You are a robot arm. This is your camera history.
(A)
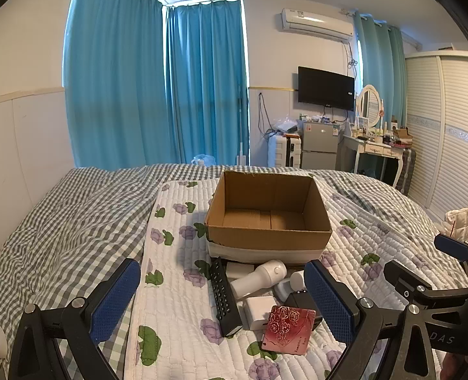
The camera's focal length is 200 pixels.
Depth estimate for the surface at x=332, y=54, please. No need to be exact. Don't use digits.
one hundred seventy-six centimetres

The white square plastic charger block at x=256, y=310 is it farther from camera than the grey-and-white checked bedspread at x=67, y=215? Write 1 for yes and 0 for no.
0

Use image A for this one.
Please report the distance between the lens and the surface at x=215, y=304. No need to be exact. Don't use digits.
twenty-eight centimetres

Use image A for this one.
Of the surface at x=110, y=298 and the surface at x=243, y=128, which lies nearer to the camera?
the surface at x=110, y=298

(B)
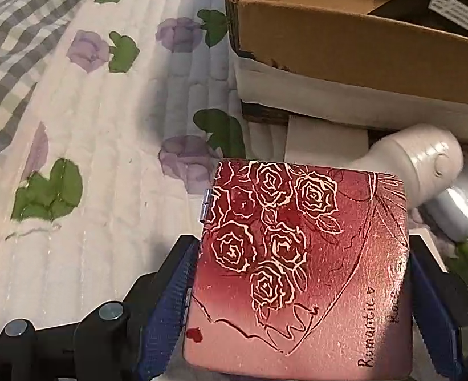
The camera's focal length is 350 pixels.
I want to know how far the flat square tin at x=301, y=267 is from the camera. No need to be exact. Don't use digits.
ten centimetres

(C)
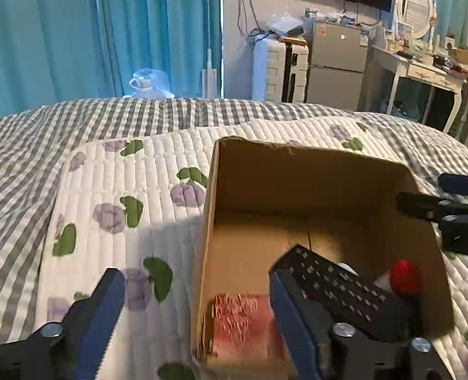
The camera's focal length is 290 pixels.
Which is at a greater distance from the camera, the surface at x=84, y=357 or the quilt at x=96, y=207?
the quilt at x=96, y=207

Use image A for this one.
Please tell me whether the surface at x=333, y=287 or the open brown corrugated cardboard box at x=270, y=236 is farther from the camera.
the open brown corrugated cardboard box at x=270, y=236

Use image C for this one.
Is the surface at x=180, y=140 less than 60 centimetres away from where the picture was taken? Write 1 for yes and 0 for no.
1

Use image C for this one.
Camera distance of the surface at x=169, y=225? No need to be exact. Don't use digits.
thirty-two centimetres

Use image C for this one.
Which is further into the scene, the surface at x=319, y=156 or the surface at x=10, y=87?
the surface at x=10, y=87

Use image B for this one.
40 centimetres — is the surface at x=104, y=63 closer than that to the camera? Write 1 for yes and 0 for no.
1

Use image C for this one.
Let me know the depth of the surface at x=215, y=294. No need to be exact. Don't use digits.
twenty-six centimetres

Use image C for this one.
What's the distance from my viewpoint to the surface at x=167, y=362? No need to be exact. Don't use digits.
twenty-one centimetres

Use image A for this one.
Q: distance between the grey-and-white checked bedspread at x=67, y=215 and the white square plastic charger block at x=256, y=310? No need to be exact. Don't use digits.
sixty-three centimetres

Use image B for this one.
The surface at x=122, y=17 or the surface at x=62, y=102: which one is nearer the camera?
the surface at x=62, y=102

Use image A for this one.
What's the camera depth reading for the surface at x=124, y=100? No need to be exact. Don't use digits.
one hundred twenty-two centimetres

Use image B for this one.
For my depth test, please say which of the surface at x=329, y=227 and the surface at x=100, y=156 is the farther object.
the surface at x=100, y=156

